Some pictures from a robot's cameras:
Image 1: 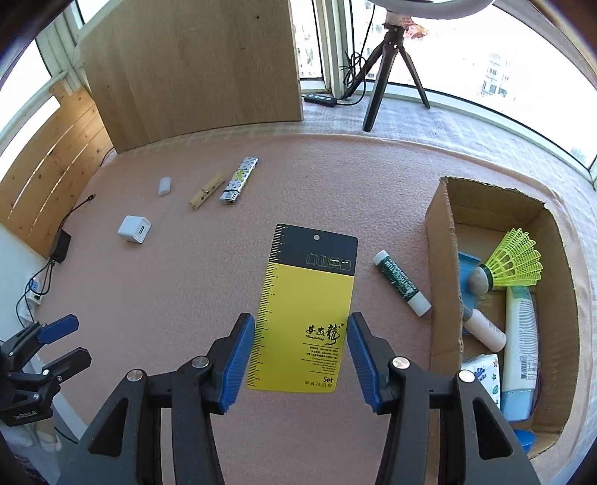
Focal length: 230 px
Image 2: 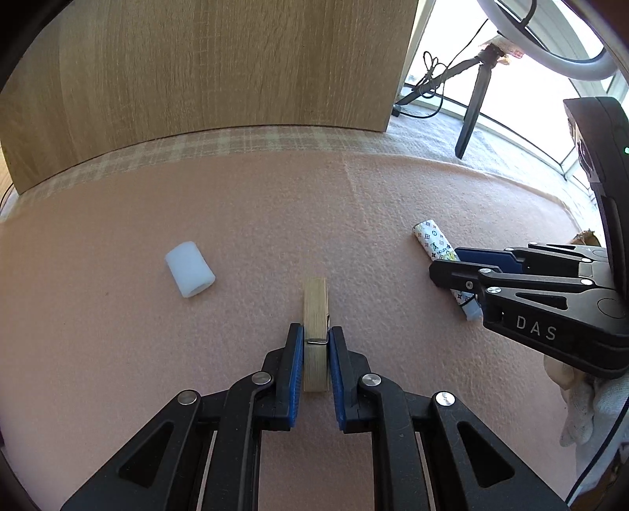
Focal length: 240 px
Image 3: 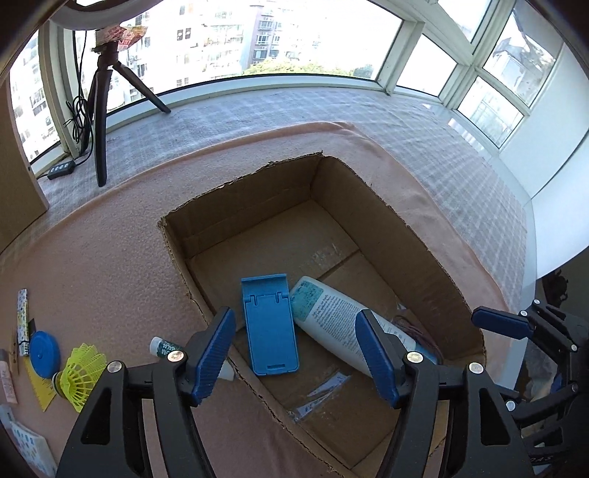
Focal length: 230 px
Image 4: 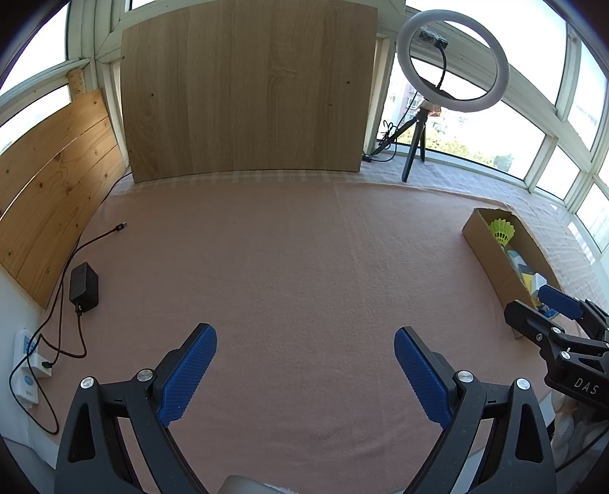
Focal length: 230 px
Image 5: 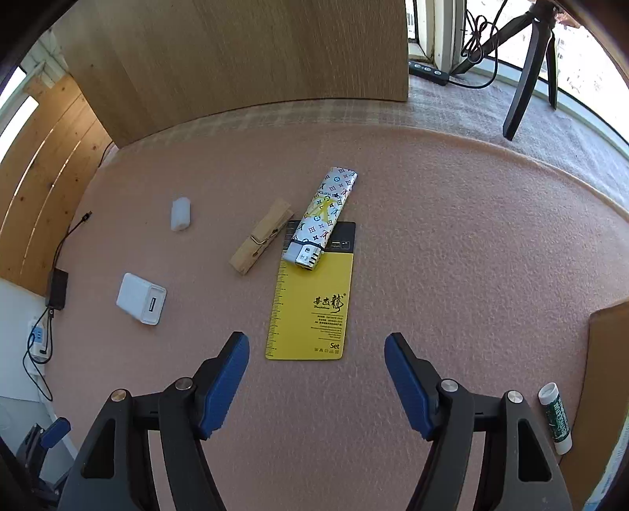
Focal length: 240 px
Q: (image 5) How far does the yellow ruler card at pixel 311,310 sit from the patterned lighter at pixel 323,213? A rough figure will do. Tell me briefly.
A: About 64 mm, straight-line.
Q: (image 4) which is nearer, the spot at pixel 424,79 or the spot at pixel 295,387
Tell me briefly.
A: The spot at pixel 295,387 is in front.
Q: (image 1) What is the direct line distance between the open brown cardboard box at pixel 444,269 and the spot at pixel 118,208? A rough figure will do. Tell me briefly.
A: Approximately 502 mm.
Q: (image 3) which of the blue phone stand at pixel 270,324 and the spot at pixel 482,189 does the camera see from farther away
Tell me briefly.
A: The spot at pixel 482,189 is farther.
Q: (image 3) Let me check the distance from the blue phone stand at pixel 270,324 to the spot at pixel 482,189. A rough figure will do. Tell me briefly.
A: It's about 629 mm.
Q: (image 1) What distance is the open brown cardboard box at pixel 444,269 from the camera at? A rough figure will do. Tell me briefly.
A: About 161 mm from the camera.
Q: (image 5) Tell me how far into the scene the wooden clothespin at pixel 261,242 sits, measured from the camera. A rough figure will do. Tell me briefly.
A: It's 166 mm away.
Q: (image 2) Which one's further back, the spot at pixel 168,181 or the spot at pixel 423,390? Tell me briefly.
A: The spot at pixel 168,181, by depth.
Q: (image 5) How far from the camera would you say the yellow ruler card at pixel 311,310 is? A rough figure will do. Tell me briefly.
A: It's about 153 mm away.
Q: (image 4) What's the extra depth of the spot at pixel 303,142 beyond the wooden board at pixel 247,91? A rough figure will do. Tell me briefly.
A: The spot at pixel 303,142 is 87 mm farther back.
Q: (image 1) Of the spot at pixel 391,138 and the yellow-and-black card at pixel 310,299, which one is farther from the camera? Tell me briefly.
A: The spot at pixel 391,138, by depth.
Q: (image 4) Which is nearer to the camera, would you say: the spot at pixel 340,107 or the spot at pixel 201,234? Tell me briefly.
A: The spot at pixel 201,234 is nearer the lens.
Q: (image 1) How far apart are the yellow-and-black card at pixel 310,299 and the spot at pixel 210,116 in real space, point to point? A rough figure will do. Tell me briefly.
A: Approximately 426 mm.
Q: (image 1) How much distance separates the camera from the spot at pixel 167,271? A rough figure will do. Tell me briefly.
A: It's 248 mm away.
